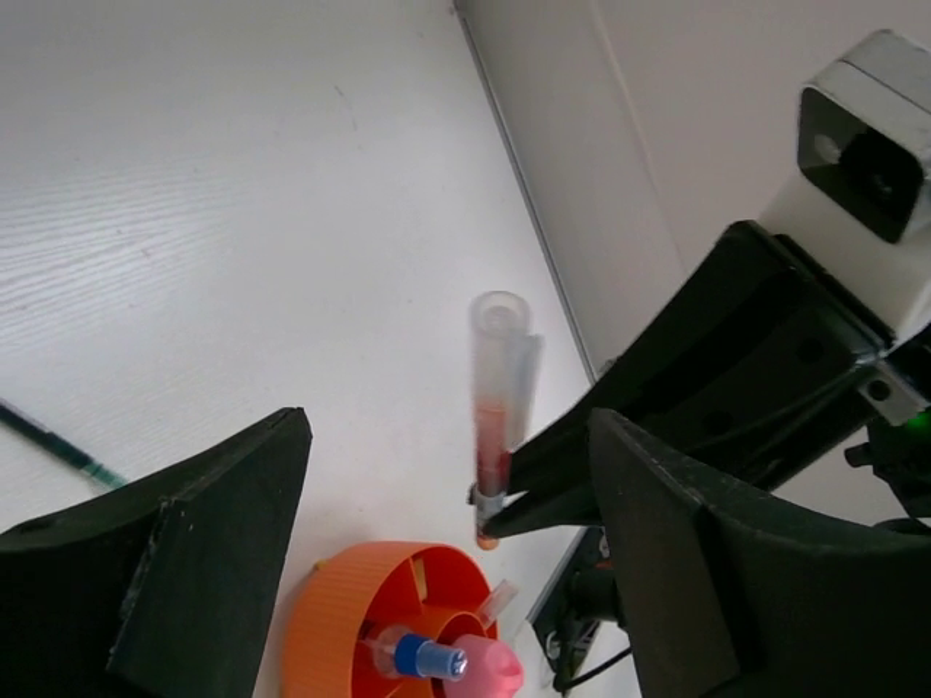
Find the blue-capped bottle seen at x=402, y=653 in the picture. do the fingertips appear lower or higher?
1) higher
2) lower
1
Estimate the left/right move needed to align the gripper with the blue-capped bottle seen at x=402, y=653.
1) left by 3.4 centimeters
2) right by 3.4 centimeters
1
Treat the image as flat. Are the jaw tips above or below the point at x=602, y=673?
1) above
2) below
1
